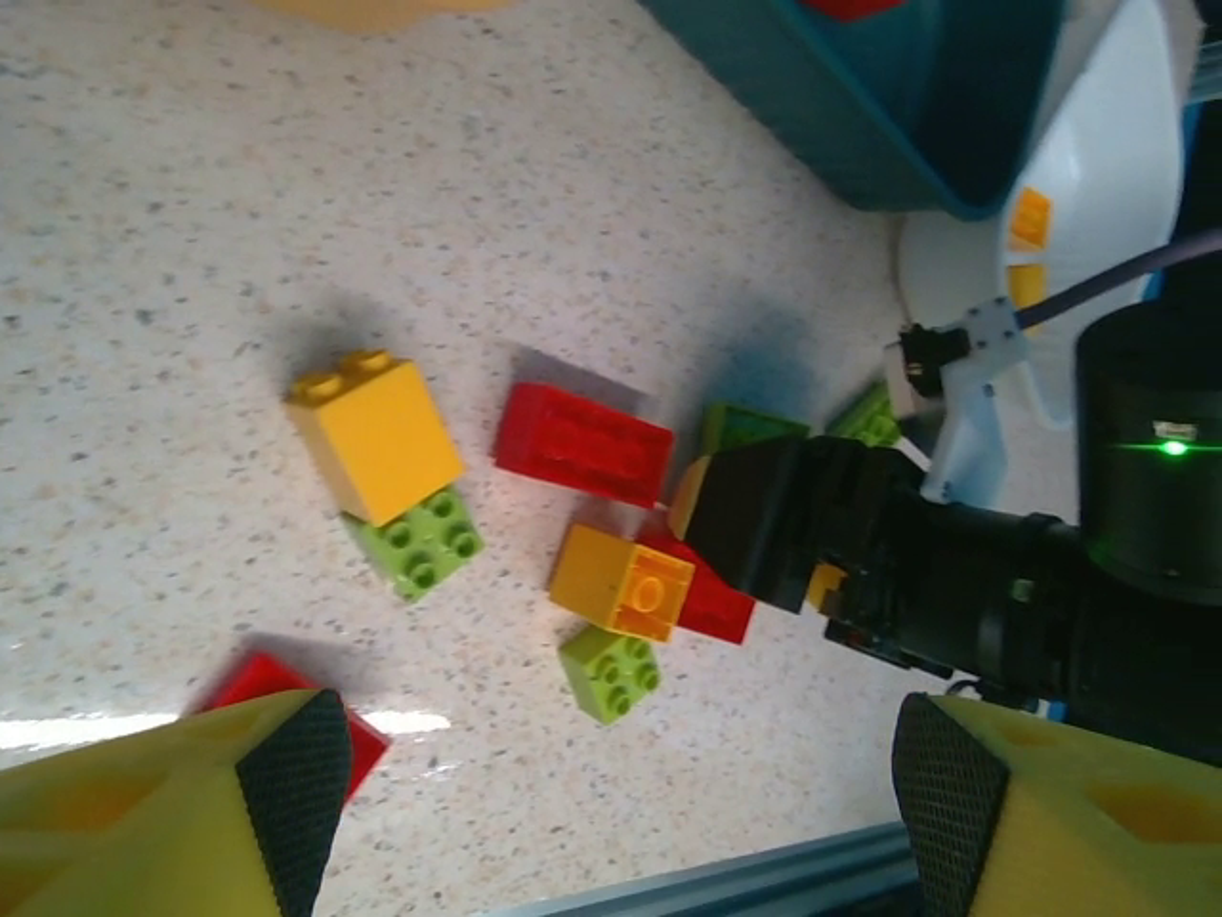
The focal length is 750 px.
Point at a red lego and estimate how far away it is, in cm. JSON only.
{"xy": [558, 438], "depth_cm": 25.7}
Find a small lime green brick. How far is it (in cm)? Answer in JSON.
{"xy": [613, 673], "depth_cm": 29.0}
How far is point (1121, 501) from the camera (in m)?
0.181
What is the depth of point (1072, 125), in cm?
49.9
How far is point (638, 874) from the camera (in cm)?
34.4
